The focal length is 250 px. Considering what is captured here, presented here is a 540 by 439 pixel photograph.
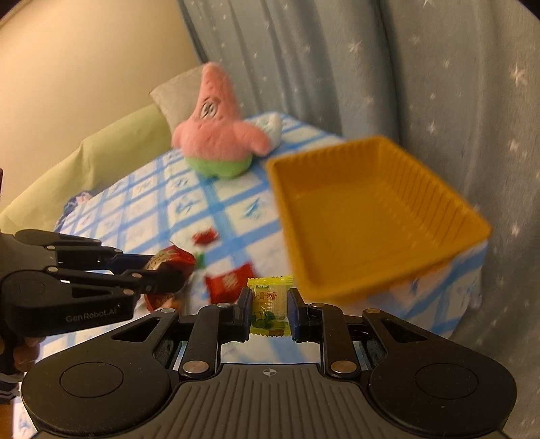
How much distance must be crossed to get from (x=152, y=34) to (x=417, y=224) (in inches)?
71.14

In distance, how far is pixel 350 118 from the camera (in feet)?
1.555

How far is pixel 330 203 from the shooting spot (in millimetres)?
385

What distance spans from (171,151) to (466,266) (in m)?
0.862

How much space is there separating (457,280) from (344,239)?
0.577 feet

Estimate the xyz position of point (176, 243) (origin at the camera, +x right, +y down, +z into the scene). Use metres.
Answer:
(-0.158, 0.017, 0.411)

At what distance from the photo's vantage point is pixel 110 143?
1.291 metres

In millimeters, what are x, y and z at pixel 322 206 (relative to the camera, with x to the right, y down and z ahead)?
(83, -41, 384)

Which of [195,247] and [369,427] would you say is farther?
[195,247]

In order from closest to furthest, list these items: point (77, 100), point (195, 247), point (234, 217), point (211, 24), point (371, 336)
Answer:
1. point (371, 336)
2. point (195, 247)
3. point (234, 217)
4. point (211, 24)
5. point (77, 100)

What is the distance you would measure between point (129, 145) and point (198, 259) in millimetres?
1383

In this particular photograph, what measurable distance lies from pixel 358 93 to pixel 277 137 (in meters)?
0.230

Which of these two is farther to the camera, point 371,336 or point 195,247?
point 195,247

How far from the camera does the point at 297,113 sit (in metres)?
0.751

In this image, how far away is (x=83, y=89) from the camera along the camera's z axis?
1136mm

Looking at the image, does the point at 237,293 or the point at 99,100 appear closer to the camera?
the point at 237,293

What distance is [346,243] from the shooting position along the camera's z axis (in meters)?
0.315

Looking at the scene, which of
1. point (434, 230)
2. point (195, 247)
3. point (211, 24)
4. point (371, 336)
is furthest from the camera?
point (211, 24)

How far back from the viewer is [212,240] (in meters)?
0.389

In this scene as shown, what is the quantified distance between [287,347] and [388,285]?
0.409 ft

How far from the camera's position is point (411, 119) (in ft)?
1.359

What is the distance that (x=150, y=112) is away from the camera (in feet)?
4.421

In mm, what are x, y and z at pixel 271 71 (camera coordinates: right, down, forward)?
(8, -565, 748)
